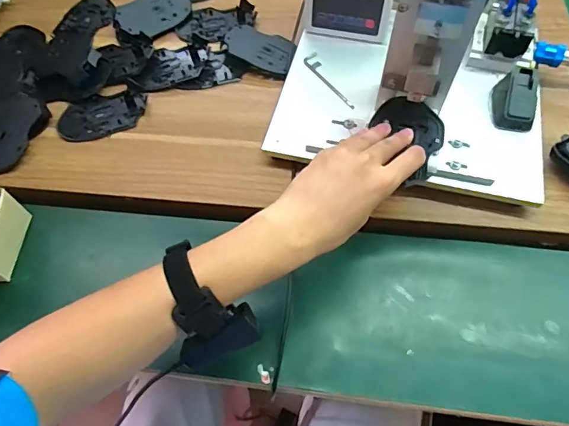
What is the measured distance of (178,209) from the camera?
0.52m

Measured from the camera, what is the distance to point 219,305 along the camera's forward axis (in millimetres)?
360

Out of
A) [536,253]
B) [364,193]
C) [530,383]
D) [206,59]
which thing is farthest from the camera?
[206,59]

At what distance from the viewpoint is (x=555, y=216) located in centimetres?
48.4

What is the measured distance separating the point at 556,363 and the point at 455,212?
0.17 metres

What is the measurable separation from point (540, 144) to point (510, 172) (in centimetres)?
5.8

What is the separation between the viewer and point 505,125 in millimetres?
508

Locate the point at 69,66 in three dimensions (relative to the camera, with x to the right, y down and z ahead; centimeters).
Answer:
(-29.0, -19.7, 58.6)

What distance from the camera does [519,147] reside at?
0.50 metres

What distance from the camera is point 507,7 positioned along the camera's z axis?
0.51 m

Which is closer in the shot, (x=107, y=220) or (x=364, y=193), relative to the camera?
(x=364, y=193)

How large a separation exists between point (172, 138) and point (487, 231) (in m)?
0.38

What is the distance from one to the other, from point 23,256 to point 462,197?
503 mm

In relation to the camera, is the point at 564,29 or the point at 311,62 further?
the point at 564,29

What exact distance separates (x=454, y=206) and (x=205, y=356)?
30.4 centimetres

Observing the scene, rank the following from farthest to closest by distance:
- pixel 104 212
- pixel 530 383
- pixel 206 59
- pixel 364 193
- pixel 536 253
pixel 206 59
pixel 104 212
pixel 536 253
pixel 530 383
pixel 364 193

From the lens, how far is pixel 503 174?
0.48m

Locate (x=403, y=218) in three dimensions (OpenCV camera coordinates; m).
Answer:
(0.131, 0.006, 0.497)

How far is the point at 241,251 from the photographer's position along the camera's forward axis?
0.36 metres

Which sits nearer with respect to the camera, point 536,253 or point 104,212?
point 536,253

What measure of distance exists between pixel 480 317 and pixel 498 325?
18mm

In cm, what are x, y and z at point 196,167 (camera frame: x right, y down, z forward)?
(-10.6, -5.5, 53.1)

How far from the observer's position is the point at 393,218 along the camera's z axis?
49.8 cm
